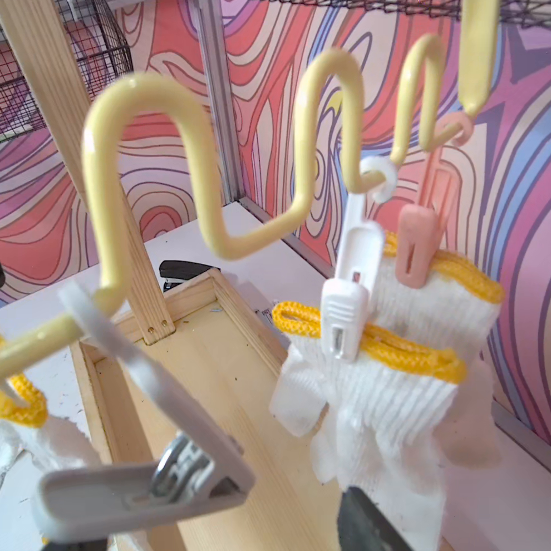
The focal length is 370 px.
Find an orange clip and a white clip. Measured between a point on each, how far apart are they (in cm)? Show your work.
Orange clip: pixel (425, 216), depth ≈ 15.4 cm
White clip: pixel (347, 290), depth ≈ 13.0 cm
Gap across the image ≈ 4.9 cm
Depth gap = 15.4 − 13.0 = 2.4 cm
Straight-line distance = √(gap across the image² + depth gap²) = √(4.9² + 2.4²) = 5.5 cm
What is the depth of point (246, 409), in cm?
45.7
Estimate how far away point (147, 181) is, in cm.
77.0
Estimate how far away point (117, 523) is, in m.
0.075
